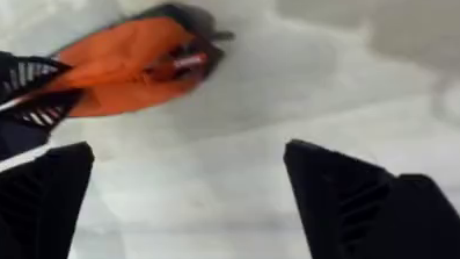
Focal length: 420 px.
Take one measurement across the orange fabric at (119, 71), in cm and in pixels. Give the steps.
Physical size: about 8.0 cm
Edges: (108, 29), (131, 111)
Size in pixels = sqrt((131 - 108)^2 + (111 - 29)^2) = 85 px
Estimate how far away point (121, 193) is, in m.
0.55
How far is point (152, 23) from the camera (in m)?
0.36
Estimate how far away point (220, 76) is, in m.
0.41
